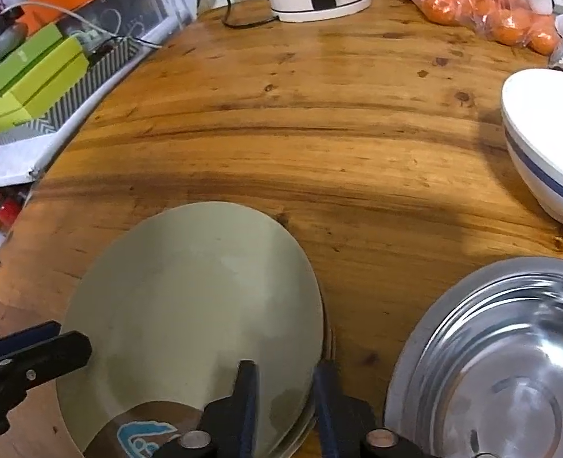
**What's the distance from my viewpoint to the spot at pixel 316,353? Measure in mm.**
Roughly 123 millimetres

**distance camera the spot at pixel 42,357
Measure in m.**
Roughly 0.13 metres

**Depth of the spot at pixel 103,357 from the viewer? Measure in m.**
Roughly 0.16 metres

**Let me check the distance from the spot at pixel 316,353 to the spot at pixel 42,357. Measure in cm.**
Roughly 13 centimetres

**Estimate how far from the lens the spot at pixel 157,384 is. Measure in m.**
Roughly 0.15 metres

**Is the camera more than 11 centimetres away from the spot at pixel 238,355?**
Yes

